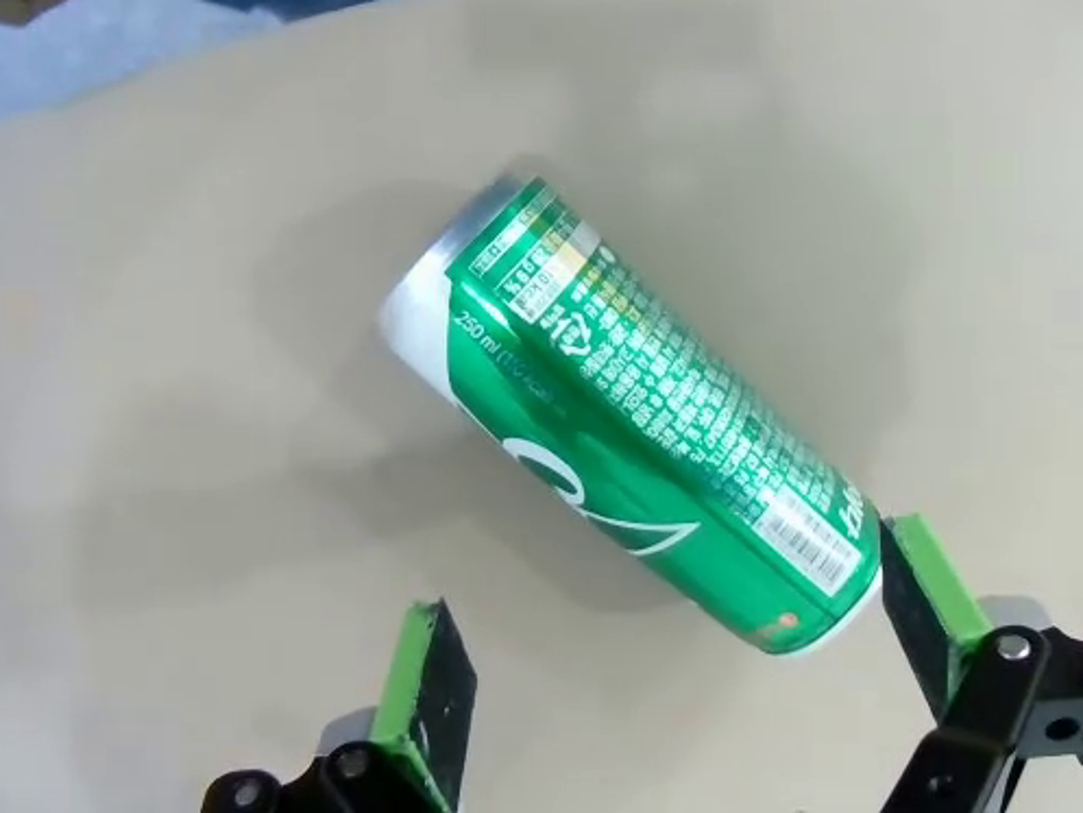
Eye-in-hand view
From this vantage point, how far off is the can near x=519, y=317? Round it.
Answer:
16 centimeters
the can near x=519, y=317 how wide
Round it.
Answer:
5 centimeters
